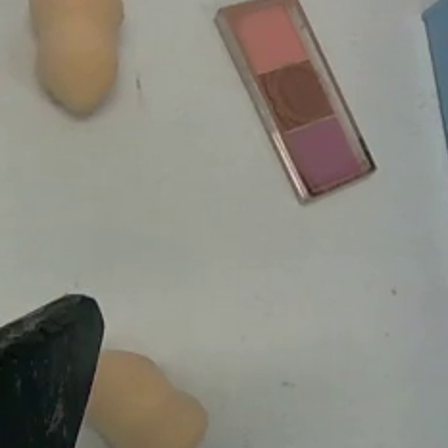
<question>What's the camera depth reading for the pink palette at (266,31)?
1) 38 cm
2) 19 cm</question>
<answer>1</answer>
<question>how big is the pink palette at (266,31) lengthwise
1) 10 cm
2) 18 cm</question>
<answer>1</answer>
